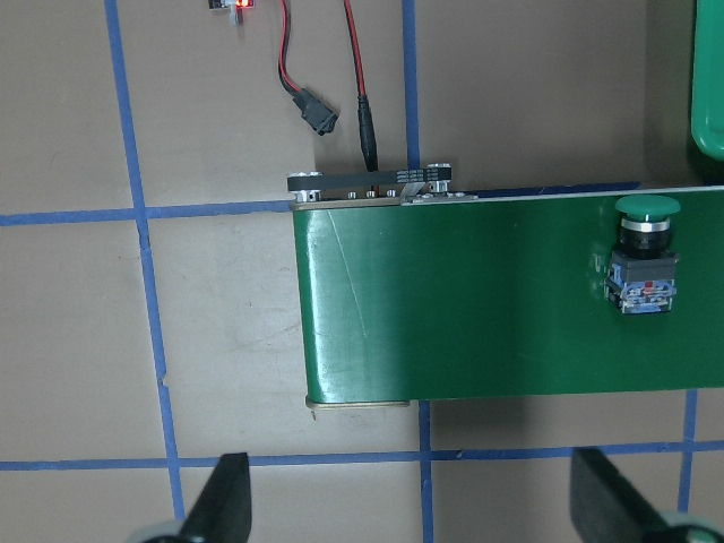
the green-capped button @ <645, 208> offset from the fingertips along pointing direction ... 0.207 metres.
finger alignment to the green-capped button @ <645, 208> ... Right: 0.176 metres, up: 0.079 metres.
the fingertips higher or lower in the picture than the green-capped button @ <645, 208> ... Lower.
